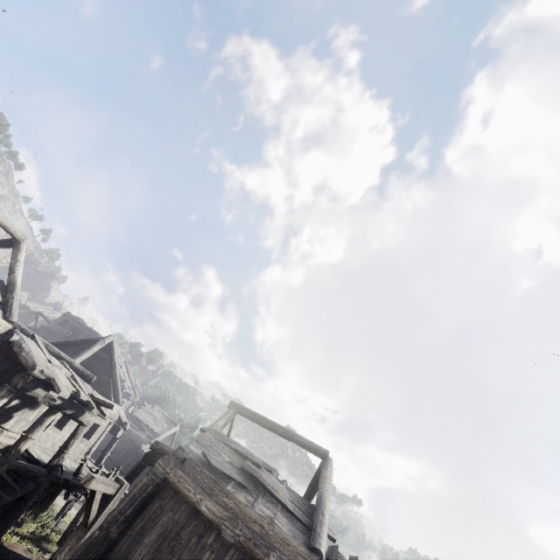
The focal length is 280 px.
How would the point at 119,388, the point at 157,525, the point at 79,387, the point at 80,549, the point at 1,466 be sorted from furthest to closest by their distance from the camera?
the point at 119,388, the point at 79,387, the point at 1,466, the point at 157,525, the point at 80,549

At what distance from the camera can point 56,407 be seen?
10.7 m

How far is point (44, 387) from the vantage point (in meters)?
10.0

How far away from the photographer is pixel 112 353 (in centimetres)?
1945

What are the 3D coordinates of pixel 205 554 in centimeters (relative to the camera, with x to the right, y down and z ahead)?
(-188, 688, 703)

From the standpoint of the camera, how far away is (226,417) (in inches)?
482

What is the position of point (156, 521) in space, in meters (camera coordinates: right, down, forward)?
(-3.26, 6.35, 7.38)

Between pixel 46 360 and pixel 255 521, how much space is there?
31.0 feet

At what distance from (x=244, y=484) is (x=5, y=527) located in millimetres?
9660

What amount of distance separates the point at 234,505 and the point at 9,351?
1006 cm

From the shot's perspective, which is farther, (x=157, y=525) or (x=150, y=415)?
(x=150, y=415)

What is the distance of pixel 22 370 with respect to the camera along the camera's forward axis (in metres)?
11.3

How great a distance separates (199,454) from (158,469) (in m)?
1.28

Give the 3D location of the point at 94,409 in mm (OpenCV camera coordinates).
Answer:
(-7403, 5139, 11148)

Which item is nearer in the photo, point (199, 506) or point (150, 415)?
point (199, 506)

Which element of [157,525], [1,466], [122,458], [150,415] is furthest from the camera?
[150,415]

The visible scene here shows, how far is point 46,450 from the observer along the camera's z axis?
44.4 ft

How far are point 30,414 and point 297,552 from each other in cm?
1252

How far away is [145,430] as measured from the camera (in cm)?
2908

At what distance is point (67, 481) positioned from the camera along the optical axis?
39.0 ft

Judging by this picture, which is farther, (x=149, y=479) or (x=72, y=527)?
(x=72, y=527)

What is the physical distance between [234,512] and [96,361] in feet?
53.5

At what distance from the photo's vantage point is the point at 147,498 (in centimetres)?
755
